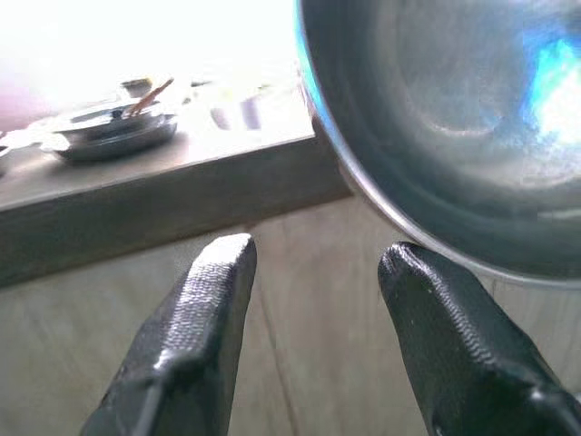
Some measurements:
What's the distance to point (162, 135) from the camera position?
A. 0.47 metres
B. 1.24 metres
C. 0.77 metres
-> A.
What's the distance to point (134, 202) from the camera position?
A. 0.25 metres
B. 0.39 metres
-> B.
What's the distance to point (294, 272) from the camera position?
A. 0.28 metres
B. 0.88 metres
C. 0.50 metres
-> C.
